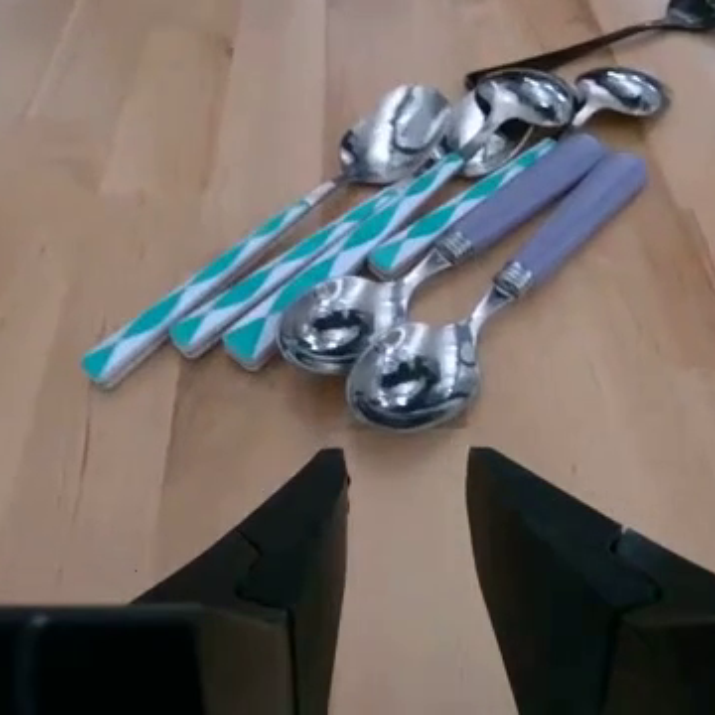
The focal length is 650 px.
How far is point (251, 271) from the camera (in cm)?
23.5
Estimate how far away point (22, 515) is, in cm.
18.4
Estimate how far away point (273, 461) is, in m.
0.192
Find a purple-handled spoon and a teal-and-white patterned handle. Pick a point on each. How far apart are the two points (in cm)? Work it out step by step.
Purple-handled spoon: at (414, 374), depth ~ 18.9 cm
Teal-and-white patterned handle: at (128, 346), depth ~ 20.9 cm
Difference in the image plane ~ 9.2 cm
Depth difference = 20.9 - 18.9 = 2.0 cm
Distance = sqrt(difference in the image plane**2 + depth difference**2) = sqrt(9.2**2 + 2.0**2) = 9.4 cm
